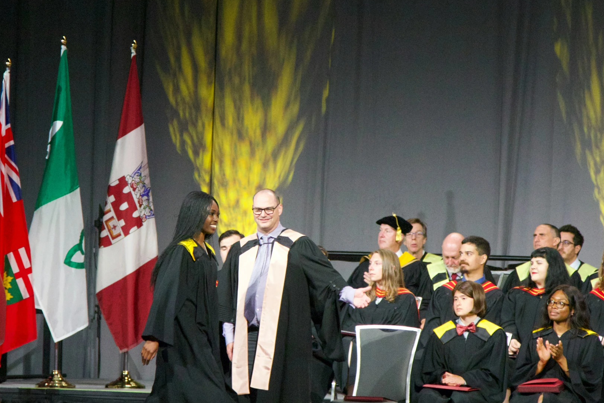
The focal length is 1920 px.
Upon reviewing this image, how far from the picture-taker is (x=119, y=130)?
1575 centimetres

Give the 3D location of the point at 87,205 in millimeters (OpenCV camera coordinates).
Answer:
(-1955, 39, 17519)

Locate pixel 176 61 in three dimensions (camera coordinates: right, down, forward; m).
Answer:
(-1.20, -1.33, 18.31)

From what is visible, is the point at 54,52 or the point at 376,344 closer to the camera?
the point at 376,344

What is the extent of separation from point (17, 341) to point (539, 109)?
20.5 ft

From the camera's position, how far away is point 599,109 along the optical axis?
58.0 feet

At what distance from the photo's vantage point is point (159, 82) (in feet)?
60.0

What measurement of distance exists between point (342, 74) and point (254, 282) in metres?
7.41

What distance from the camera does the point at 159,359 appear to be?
1038 centimetres

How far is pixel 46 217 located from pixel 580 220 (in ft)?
17.9

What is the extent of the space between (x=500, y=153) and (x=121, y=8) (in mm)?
3778

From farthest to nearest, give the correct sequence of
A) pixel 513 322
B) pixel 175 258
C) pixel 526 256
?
pixel 526 256
pixel 513 322
pixel 175 258

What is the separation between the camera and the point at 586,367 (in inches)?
446

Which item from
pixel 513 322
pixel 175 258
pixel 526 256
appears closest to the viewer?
pixel 175 258

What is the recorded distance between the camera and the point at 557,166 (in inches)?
698

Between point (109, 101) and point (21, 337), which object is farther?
point (109, 101)

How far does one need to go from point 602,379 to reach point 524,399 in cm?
75

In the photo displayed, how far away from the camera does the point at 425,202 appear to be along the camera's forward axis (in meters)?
18.2

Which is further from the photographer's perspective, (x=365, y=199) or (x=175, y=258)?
(x=365, y=199)

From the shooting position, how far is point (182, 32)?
60.1 ft

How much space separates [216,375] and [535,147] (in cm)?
803

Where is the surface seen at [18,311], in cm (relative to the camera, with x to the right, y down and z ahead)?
(-202, 78, 1367)

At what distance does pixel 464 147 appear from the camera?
18132 millimetres
